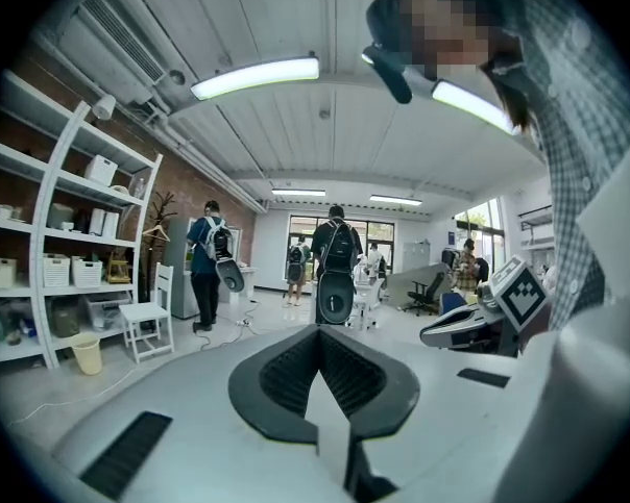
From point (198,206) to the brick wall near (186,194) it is 0.36 metres.
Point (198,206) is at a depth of 2.48 metres.
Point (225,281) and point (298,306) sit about 2.03 metres from each other.
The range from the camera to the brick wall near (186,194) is 2.15 metres.
